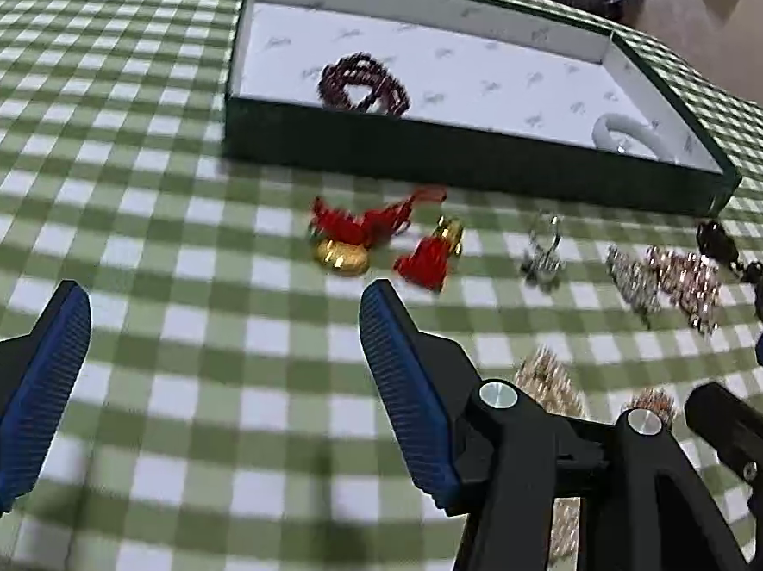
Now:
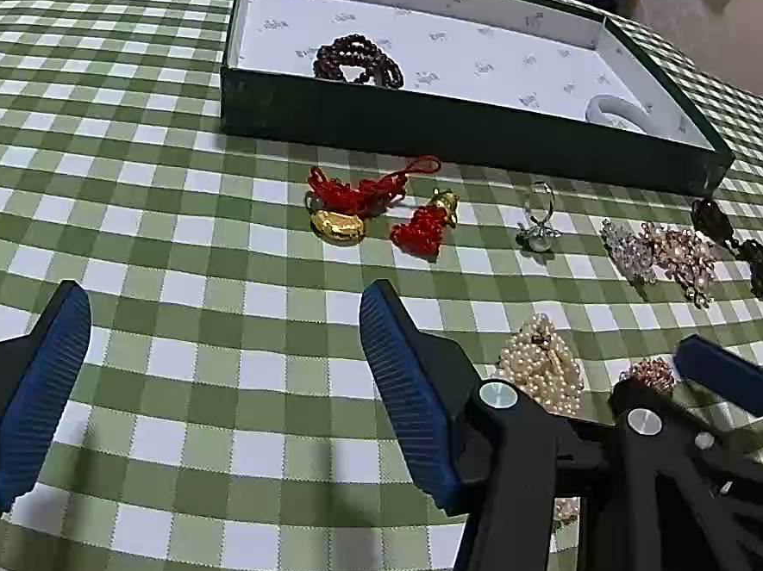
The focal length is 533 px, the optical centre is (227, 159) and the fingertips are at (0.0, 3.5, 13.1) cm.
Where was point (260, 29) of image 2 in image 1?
[264, 48]
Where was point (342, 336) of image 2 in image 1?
[344, 371]
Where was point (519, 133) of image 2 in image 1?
[525, 157]
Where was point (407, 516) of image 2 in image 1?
[404, 552]
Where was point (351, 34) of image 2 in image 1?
[356, 53]
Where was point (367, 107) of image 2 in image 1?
[373, 132]
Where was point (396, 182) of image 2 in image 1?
[401, 212]
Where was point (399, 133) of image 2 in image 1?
[405, 159]
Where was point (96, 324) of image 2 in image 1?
[97, 351]
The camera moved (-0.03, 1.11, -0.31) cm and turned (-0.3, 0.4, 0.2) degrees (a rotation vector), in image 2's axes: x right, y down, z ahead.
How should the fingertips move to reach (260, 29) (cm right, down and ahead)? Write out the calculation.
Match in image 1: (264, 48)
Lens distortion: small
Without the rotation = (264, 48) rotated by (0.3, -0.4, -0.2) degrees = (260, 45)
Parallax in y = 45 - 29 = 16 px
Pixels from centre = 45 - 159 = -114 px
Depth = (focal length * move down - pixels from centre * move ahead) / parallax = (533 * 1.11 - (-114) * (-0.31)) / 16 = (591.63 - 35.34) / 16 = 556.29 / 16 = 34.8 cm
Right of the camera ≈ 2.3 cm
Down from the camera ≈ -8.6 cm
Offset = (right, down, depth) - fingertips = (2.3, -8.6, 34.8) - (0.0, 3.5, 13.1) = (2.3, -12.1, 21.7) cm
Is that point where the fingertips would close? no
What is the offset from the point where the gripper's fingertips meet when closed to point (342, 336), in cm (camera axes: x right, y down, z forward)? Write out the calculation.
Match in image 1: (344, 371)
Lens distortion: too large to triangulate
Estimated depth ≈ 17.1 cm
Right of the camera ≈ 3.9 cm
Down from the camera ≈ 6.0 cm
Offset = (right, down, depth) - fingertips = (3.9, 6.0, 17.1) - (0.0, 3.5, 13.1) = (3.9, 2.5, 4.0) cm
Is that point where the fingertips would close? no
